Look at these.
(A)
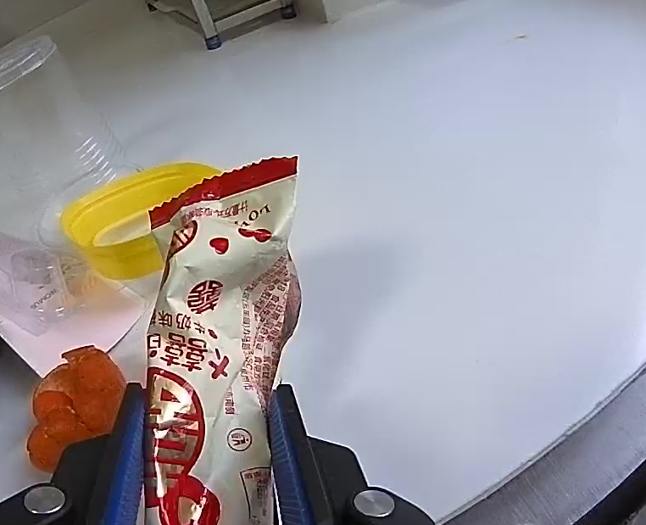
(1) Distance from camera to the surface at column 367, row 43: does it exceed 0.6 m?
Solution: no
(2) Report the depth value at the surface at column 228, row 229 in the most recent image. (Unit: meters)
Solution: roughly 0.124 m
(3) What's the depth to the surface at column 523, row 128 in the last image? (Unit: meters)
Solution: roughly 0.246 m
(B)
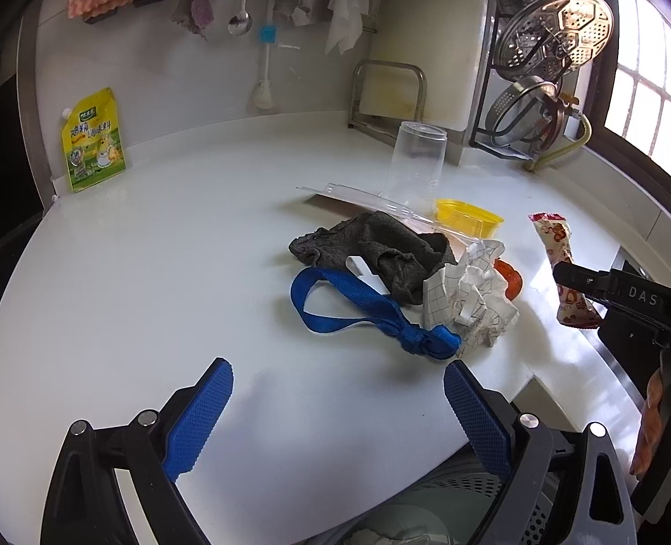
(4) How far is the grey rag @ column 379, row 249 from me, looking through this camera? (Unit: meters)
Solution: roughly 0.197 m
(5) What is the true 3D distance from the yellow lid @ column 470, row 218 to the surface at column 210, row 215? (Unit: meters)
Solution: roughly 0.261 m
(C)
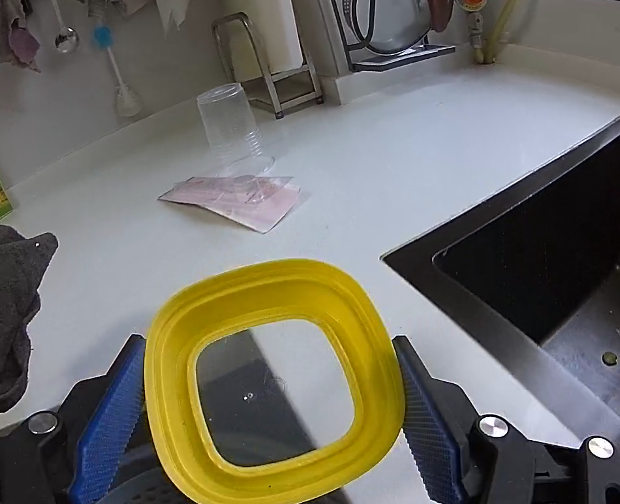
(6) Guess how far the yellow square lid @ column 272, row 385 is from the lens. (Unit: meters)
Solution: roughly 0.201 m
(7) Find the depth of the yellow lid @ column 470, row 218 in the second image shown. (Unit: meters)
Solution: roughly 0.237 m
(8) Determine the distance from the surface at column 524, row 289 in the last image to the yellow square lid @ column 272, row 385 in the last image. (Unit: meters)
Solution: roughly 0.243 m
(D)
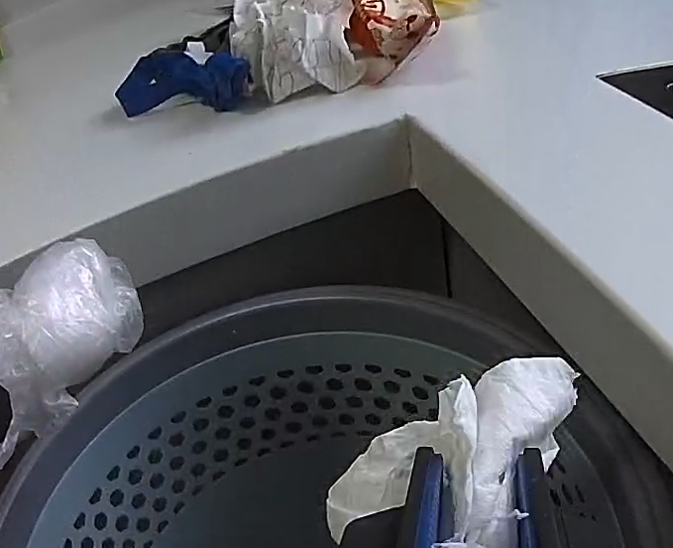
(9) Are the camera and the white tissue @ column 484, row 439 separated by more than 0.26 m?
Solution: no
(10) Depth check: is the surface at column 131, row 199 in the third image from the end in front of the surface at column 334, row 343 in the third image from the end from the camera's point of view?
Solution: no
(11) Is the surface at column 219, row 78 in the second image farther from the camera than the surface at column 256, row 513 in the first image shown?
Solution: yes
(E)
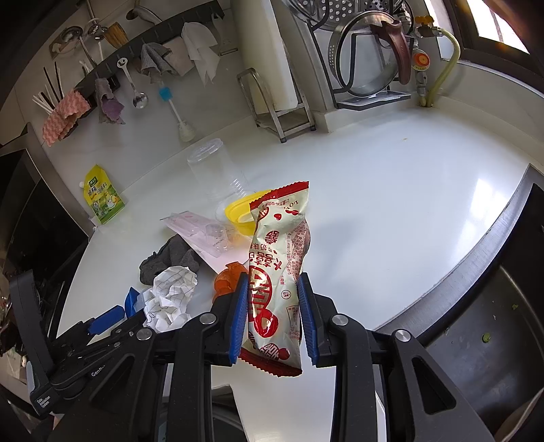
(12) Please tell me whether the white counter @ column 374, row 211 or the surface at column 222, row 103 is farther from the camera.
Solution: the surface at column 222, row 103
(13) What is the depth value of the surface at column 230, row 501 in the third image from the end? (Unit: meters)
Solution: roughly 0.094 m
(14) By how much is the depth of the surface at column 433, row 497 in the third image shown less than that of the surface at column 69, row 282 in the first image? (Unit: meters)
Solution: 0.133 m
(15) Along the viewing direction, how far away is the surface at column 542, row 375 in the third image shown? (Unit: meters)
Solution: roughly 0.164 m
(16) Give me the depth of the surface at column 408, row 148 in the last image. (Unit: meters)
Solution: roughly 0.254 m
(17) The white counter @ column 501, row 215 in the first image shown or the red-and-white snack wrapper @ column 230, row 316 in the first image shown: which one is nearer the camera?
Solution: the red-and-white snack wrapper
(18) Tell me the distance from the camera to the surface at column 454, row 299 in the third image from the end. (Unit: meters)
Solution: roughly 0.219 m
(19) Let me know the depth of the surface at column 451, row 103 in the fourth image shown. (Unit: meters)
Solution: roughly 0.261 m
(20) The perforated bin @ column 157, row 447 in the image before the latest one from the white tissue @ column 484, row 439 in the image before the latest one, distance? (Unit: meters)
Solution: roughly 0.206 m
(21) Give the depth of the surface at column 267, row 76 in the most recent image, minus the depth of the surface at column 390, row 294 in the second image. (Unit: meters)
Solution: 0.109 m
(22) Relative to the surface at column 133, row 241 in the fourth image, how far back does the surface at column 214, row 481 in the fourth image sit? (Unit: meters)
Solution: roughly 0.056 m
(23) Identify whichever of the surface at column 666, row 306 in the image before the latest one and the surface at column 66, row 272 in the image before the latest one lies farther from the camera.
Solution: the surface at column 66, row 272 in the image before the latest one
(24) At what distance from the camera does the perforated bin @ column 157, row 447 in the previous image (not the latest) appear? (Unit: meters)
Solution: roughly 0.280 m
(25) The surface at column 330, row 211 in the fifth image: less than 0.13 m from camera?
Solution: no
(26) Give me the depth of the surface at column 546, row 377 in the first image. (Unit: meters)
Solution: roughly 0.155 m
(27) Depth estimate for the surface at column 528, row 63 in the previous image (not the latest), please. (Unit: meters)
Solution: roughly 0.289 m
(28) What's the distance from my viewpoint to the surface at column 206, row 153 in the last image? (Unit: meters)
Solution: roughly 0.222 m
